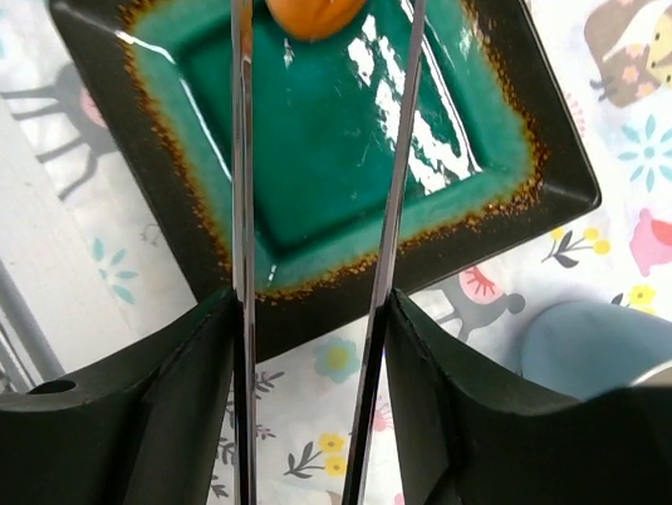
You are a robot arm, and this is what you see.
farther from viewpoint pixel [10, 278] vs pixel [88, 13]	pixel [10, 278]
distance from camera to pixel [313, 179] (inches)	10
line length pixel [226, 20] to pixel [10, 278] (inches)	7
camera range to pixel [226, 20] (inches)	9
